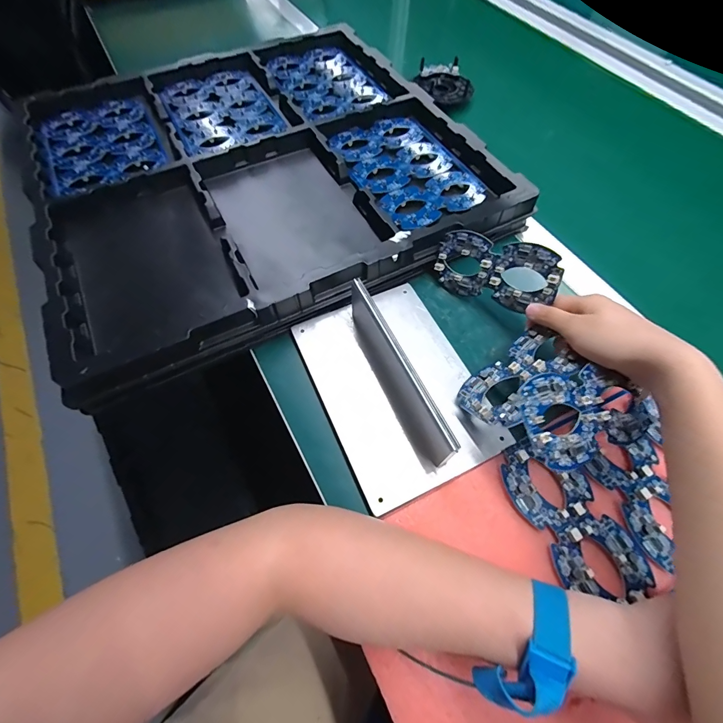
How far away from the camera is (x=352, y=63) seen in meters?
0.586

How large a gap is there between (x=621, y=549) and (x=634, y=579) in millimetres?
19

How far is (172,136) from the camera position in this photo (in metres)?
0.462

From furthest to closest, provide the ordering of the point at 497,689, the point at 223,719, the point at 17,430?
the point at 17,430, the point at 223,719, the point at 497,689

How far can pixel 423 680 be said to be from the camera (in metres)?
0.239

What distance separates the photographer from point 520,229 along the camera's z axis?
44.7cm

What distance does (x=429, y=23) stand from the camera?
1073 millimetres

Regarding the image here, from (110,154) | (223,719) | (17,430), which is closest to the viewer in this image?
(223,719)

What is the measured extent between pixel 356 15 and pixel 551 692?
1313 millimetres

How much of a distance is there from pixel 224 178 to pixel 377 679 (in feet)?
1.764

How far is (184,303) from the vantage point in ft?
1.192

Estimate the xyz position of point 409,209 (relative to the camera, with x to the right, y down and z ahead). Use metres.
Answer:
(0.058, -0.184, 0.429)

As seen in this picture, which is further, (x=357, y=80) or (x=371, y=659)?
(x=357, y=80)

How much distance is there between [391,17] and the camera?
1066 millimetres

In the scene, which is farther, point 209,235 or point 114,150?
point 114,150

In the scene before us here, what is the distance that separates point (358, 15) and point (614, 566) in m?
1.268

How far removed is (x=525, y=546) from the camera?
0.277 meters

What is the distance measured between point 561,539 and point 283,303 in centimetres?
30.9

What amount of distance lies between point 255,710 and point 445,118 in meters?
0.746

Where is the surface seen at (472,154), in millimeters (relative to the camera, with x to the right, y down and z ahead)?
(144, -267, 461)

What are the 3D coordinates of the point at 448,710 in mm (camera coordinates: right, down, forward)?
(57, 227, 231)

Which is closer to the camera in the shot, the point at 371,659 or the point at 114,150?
the point at 371,659

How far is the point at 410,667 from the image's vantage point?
0.798 feet
